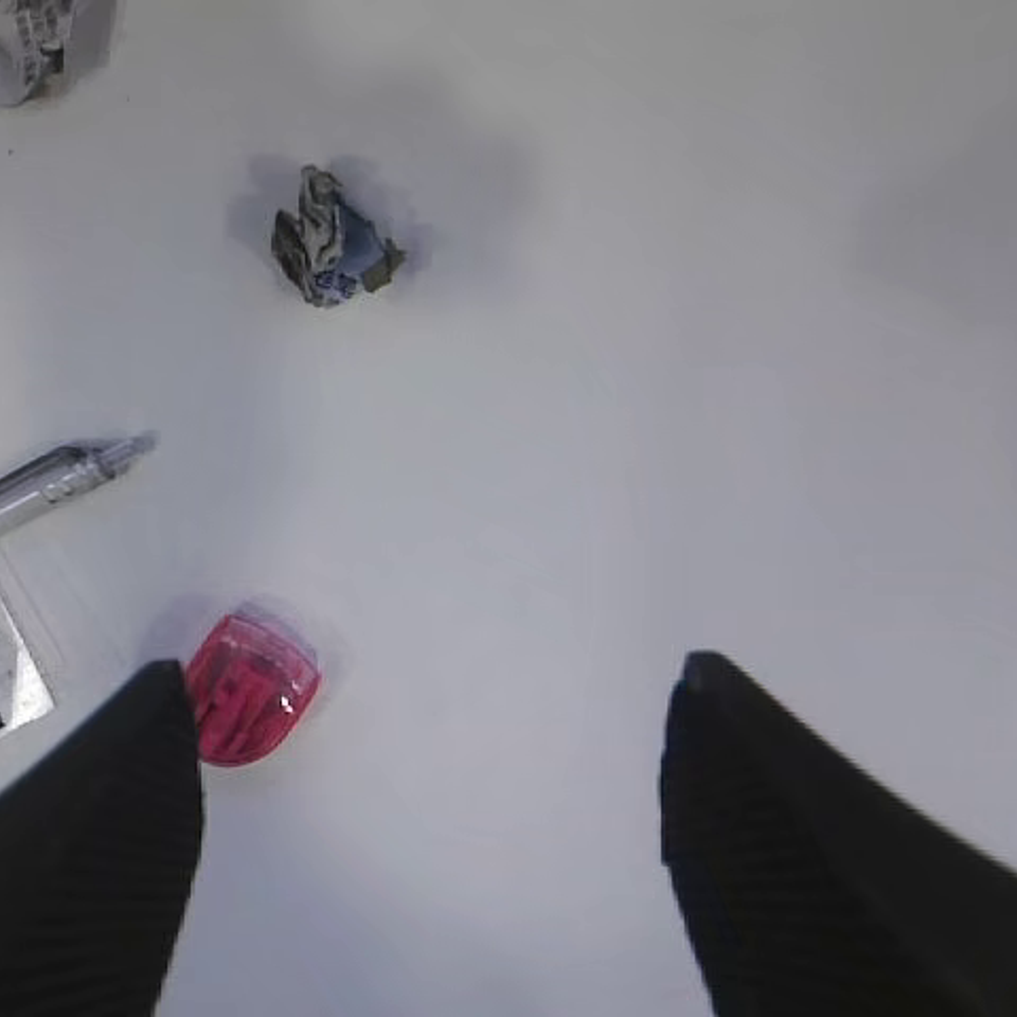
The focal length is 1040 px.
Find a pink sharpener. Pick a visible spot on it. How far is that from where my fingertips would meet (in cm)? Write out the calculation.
Where the fingertips would meet: at (426, 686), depth ≈ 12.1 cm
Pink sharpener: at (253, 687), depth ≈ 31.1 cm
Forward = object depth - fingertip depth = 31.1 - 12.1 = 19.0 cm
Right of the fingertips ≈ -5.3 cm
Down from the fingertips ≈ 4.0 cm
Total distance = √(forward² + right² + down²) = √(19.0² + (-5.3)² + 4.0²) = 20.1 cm
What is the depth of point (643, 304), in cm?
32.4
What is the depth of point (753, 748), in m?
0.09
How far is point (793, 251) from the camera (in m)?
0.33
